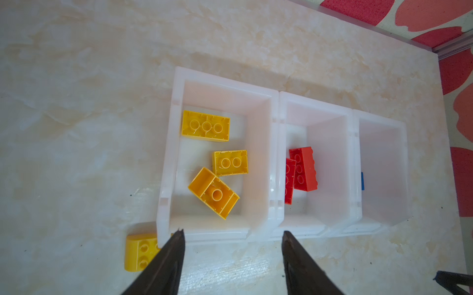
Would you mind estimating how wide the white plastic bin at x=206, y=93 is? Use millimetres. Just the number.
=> 118
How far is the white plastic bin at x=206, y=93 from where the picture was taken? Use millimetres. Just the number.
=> 197
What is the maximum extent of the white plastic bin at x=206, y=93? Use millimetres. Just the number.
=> 181
